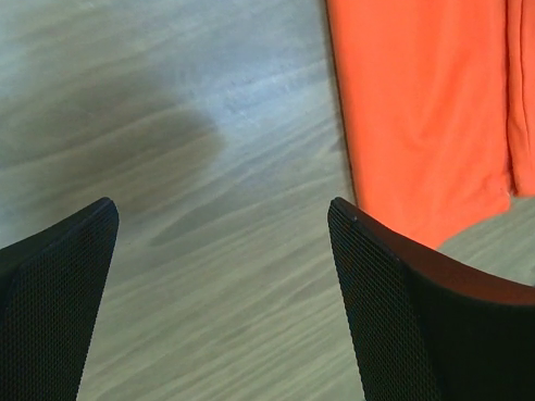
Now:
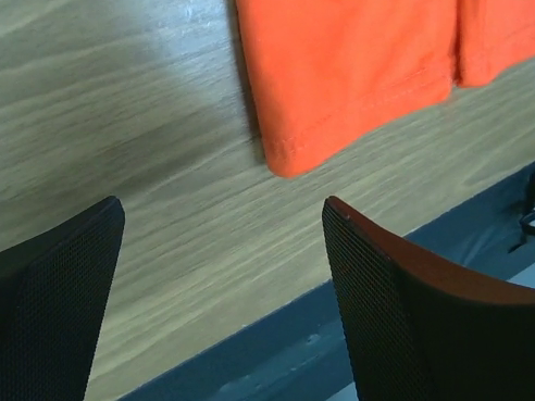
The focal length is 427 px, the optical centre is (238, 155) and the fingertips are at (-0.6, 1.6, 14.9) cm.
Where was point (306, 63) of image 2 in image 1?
[399, 195]
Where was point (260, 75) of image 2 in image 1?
[368, 208]
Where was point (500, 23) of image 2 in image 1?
out of view
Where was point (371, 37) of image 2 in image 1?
[444, 171]
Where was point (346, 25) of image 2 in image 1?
[425, 166]
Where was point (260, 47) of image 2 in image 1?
[366, 186]
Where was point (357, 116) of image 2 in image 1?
[437, 228]
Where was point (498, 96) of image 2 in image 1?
out of view
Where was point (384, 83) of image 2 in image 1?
[456, 202]
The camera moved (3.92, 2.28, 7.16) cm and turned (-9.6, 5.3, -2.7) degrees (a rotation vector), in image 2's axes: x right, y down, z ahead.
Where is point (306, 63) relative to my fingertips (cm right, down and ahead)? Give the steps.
Same point in image 1: (399, 195)
Lens distortion: small
Corrected for the turn = (399, 195) rotated by (9.6, -5.3, 2.7) degrees = (355, 130)
Shift in y = 130 - 63 = 67 px
Pixels from centre = 130 - 155 = -25 px
Depth = (focal length * move down - pixels from centre * move ahead) / shift = (427 * 2.28 - (-25) * 7.16) / 67 = (973.56 - (-179)) / 67 = 1152.56 / 67 = 17.2 cm
Right of the camera = (x - centre x) * depth / focal length = (306 - 238) * 17.2 / 427 = 2.7 cm
Down from the camera = (y - centre y) * depth / focal length = (63 - 155) * 17.2 / 427 = -3.7 cm
From the fingertips = (right, down, depth) - fingertips = (2.7, -3.7, 17.2) - (-0.6, 1.6, 14.9) = (3.3, -5.3, 2.3) cm
Between the fingers? no
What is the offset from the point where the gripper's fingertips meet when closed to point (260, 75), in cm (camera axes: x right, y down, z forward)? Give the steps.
Same point in image 1: (368, 208)
Lens distortion: small
Corrected for the turn = (368, 208) rotated by (9.6, -5.3, 2.7) degrees = (324, 141)
Shift in y = 141 - 75 = 66 px
Pixels from centre = 141 - 155 = -14 px
Depth = (focal length * move down - pixels from centre * move ahead) / shift = (427 * 2.28 - (-14) * 7.16) / 66 = (973.56 - (-100.24)) / 66 = 1073.8 / 66 = 16.3 cm
Right of the camera = (x - centre x) * depth / focal length = (260 - 238) * 16.3 / 427 = 0.8 cm
Down from the camera = (y - centre y) * depth / focal length = (75 - 155) * 16.3 / 427 = -3.1 cm
From the fingertips = (right, down, depth) - fingertips = (0.8, -3.1, 16.3) - (-0.6, 1.6, 14.9) = (1.4, -4.7, 1.4) cm
Between the fingers? no
